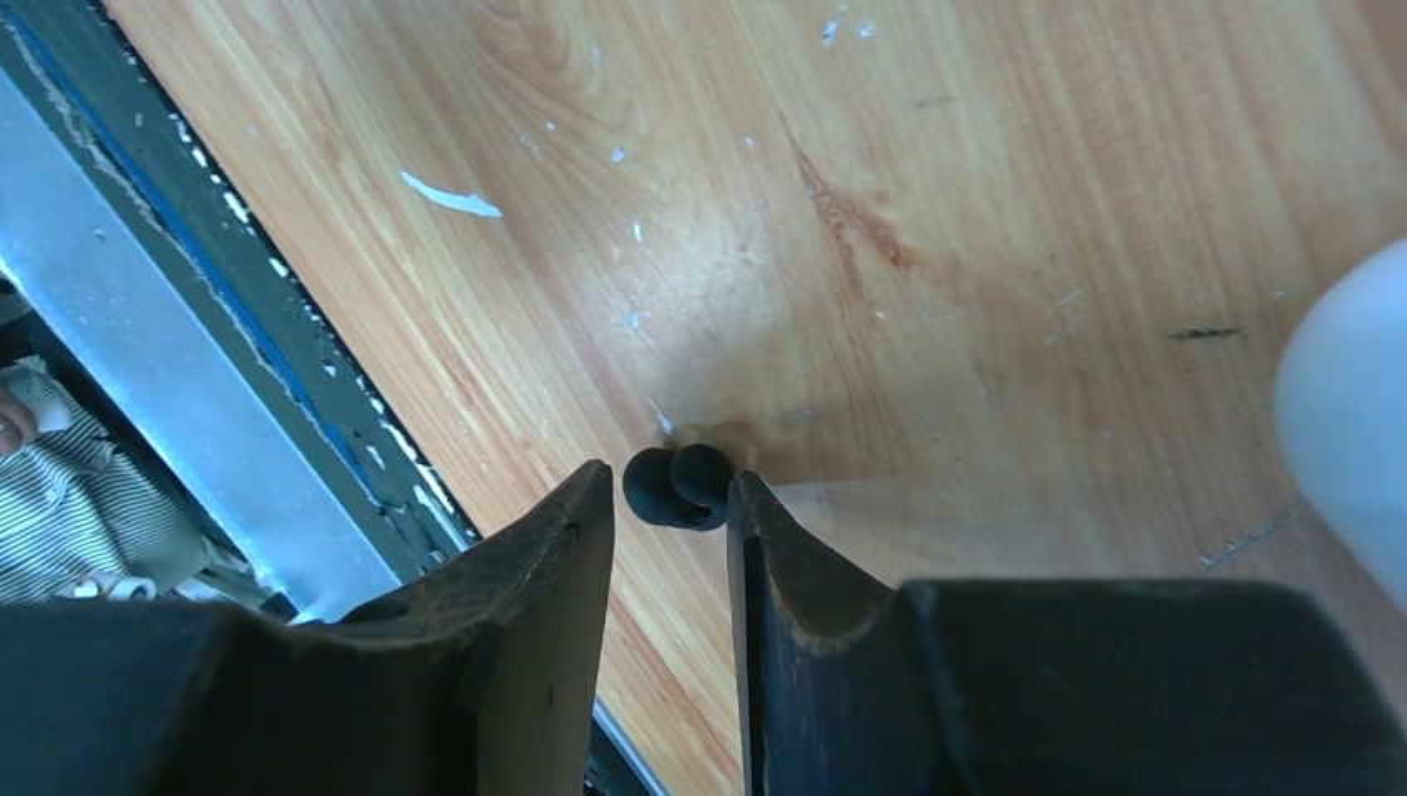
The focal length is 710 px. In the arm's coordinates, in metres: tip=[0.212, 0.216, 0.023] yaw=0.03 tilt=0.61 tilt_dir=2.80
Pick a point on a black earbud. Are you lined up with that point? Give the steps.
Black earbud: at (676, 481)
Where the gripper would land if lowered straight down: (685, 461)
Error right in the image ≈ -0.001 m
Error up in the image ≈ -0.006 m
Image right, in the arm's axes = (cos(yaw), sin(yaw)) = (cos(0.03), sin(0.03)) = (1.000, 0.030)
Image up, in the arm's axes = (-sin(yaw), cos(yaw)) = (-0.030, 1.000)
Move = error right × image right + error up × image up = -0.001 × (1.000, 0.030) + (-0.006) × (-0.030, 1.000) = (-0.001, -0.006) m
Target = tip + move = (0.212, 0.216) + (-0.001, -0.006) = (0.211, 0.210) m
Length of the move = √((-0.001)² + (-0.006)²) = 0.006 m
Lined up (within 0.02 m)? 0.006 < 0.02, so yes
